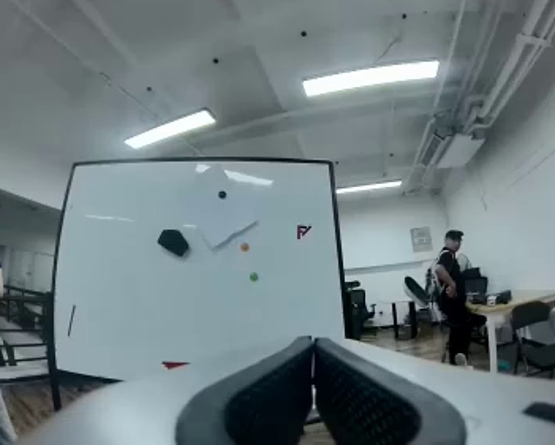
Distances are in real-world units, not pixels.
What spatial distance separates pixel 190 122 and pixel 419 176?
4.61m

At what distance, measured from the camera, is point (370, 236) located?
540.5 centimetres

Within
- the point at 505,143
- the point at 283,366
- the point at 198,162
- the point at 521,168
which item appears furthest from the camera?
the point at 505,143

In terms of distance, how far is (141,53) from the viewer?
244.6 centimetres

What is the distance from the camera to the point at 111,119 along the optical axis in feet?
11.12

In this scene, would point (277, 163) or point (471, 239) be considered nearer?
point (277, 163)

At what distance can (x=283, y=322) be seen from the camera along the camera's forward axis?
86.3 centimetres

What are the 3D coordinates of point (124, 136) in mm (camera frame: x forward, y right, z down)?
(3794, -2715, -1468)

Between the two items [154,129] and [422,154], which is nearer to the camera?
[154,129]

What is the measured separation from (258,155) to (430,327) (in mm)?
5407

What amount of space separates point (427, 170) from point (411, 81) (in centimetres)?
213.8

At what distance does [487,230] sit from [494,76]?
2.54 m

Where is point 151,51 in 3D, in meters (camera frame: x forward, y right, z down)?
(2.440, -1.605, -2.056)

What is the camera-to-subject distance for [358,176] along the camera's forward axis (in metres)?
5.04

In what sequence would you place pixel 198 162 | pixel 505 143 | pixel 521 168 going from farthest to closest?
1. pixel 505 143
2. pixel 521 168
3. pixel 198 162

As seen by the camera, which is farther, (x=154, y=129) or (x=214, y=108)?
(x=214, y=108)

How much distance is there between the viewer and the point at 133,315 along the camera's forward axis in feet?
2.73

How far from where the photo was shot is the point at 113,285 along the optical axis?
85.6 centimetres

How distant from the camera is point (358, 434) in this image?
69mm

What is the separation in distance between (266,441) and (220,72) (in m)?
3.49

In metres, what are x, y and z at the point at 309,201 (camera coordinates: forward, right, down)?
(1.002, 0.133, -0.088)

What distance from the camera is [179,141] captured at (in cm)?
391.9

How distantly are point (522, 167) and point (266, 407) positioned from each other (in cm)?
385.3
